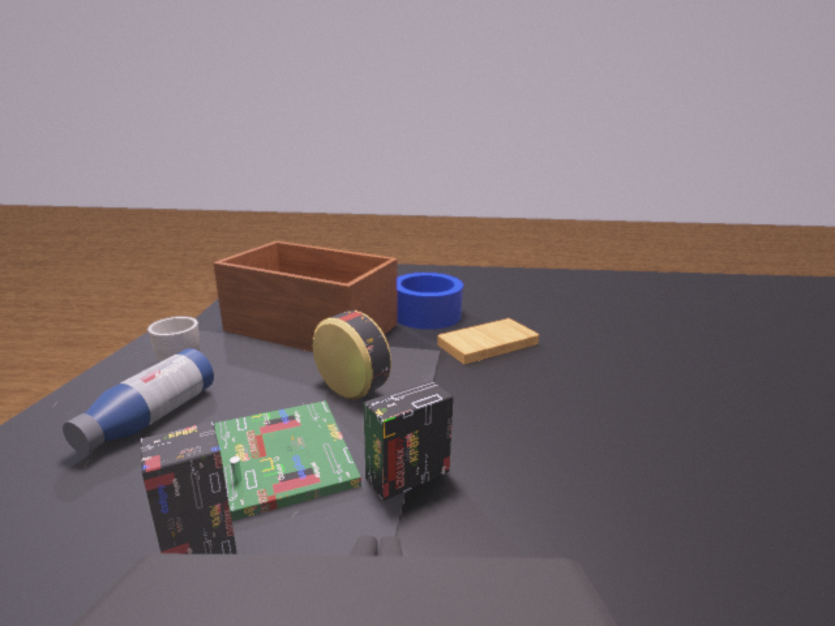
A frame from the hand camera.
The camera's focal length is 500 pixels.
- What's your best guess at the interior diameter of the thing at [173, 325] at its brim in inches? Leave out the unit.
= 1.7
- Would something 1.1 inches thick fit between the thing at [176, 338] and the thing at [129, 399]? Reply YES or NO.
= NO
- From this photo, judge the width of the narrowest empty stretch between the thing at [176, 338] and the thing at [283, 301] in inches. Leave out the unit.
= 2.8
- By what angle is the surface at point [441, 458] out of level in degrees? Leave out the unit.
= 90
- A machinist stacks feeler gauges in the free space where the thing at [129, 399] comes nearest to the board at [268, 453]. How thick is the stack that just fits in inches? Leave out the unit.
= 1.9
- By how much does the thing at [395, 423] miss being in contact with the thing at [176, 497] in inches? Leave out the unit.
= 4.1
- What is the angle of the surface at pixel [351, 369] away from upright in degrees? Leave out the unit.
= 0
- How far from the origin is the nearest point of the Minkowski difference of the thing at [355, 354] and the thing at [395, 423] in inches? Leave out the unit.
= 3.2
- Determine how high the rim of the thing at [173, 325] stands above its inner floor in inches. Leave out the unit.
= 1.7
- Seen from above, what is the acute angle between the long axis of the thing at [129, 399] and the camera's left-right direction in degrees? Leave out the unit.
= 67
